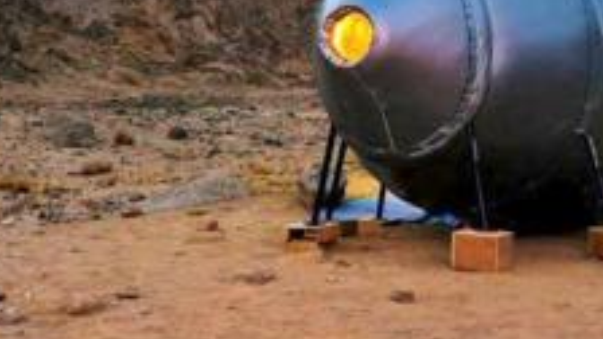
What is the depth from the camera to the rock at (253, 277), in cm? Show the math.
Opposite edges: (235, 277), (276, 277)
Actual size parallel to the image plane ≈ 34.7 cm
Apparent size = 276 - 235 = 41 px
Focal length ≈ 1330 px
Depth = focal length × actual size / apparent size = 1330 × 34.7 / 41 = 1125.6 cm
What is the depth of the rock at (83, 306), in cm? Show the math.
Opposite edges: (62, 310), (109, 303)
Actual size parallel to the image plane ≈ 34.2 cm
Apparent size = √((109 - 62)² + (310 - 303)²) = 48 px
Depth = focal length × actual size / apparent size = 1330 × 34.2 / 48 = 947.6 cm
